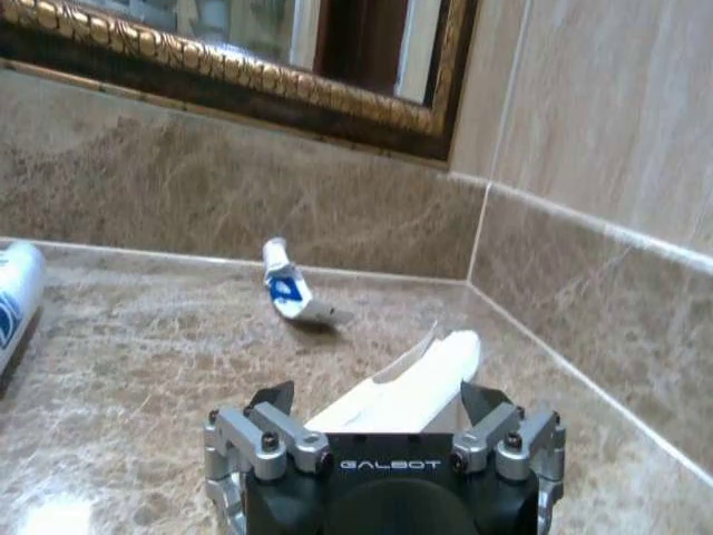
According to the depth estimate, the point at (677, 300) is 316mm from the camera.
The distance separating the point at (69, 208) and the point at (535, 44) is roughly 589mm.
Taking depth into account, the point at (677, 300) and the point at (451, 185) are 279mm apart.
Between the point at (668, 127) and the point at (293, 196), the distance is 395mm.
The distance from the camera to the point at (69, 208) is 375mm.
